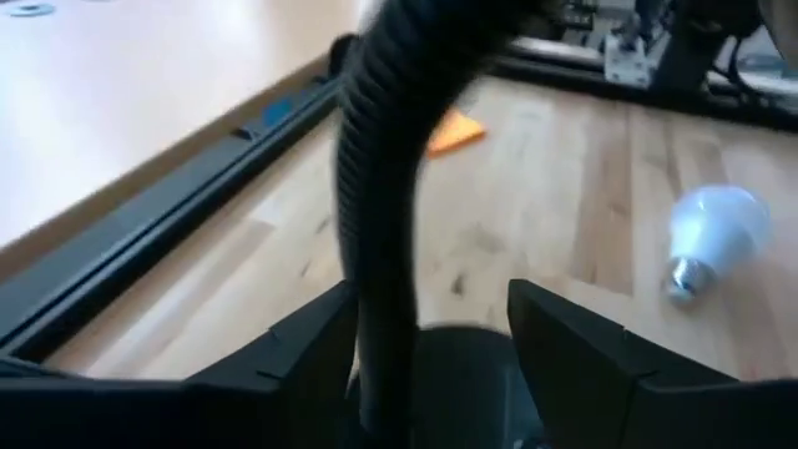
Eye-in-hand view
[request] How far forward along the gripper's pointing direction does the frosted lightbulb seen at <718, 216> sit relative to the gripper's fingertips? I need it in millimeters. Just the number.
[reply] 157
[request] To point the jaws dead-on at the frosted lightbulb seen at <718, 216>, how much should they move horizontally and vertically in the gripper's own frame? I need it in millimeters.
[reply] right: 201 and down: 29
